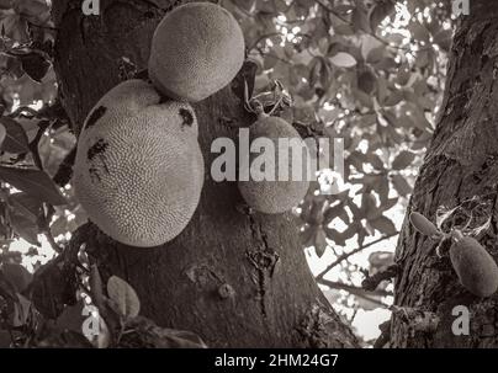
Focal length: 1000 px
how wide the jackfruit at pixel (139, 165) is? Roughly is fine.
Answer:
0.3 m
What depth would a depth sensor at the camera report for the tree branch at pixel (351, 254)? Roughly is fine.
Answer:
3.6 m
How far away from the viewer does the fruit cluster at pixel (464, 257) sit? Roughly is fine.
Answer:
2.2 m
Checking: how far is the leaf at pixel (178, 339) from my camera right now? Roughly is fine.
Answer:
1.9 m
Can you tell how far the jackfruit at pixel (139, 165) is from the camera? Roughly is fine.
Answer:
2.1 m
